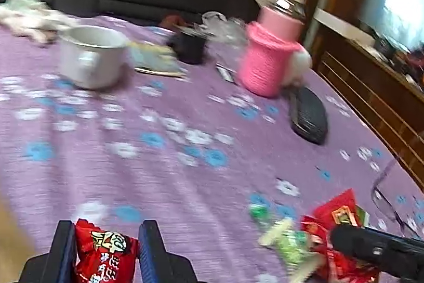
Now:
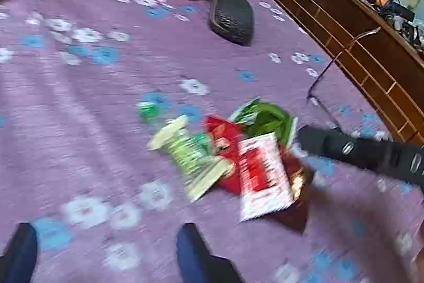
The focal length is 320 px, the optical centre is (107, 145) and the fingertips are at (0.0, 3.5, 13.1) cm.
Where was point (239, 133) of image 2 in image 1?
[326, 231]
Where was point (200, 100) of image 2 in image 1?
[293, 201]
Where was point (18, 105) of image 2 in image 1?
[151, 201]
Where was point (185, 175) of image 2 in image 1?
[289, 267]
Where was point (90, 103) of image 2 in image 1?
[210, 203]
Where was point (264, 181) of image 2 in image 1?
[345, 270]
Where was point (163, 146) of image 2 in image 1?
[272, 243]
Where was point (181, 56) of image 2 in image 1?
[273, 158]
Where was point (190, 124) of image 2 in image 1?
[293, 224]
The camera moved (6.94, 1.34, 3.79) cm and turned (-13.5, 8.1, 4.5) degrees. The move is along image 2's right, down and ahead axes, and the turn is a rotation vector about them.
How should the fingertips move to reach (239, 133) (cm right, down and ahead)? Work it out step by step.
In image 1: (326, 231)
Lens distortion: too large to triangulate
Depth ≈ 25.2 cm
Right of the camera ≈ 11.0 cm
Down from the camera ≈ -1.0 cm
Offset = (right, down, depth) - fingertips = (11.0, -1.0, 25.2) - (0.0, 3.5, 13.1) = (11.0, -4.5, 12.1) cm
Would the fingertips close on that exact spot? no
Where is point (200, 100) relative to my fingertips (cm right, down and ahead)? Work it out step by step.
In image 1: (293, 201)
Lens distortion: too large to triangulate
Depth ≈ 29.3 cm
Right of the camera ≈ 8.8 cm
Down from the camera ≈ -4.3 cm
Offset = (right, down, depth) - fingertips = (8.8, -4.3, 29.3) - (0.0, 3.5, 13.1) = (8.8, -7.8, 16.2) cm
Would the fingertips close on that exact spot? no
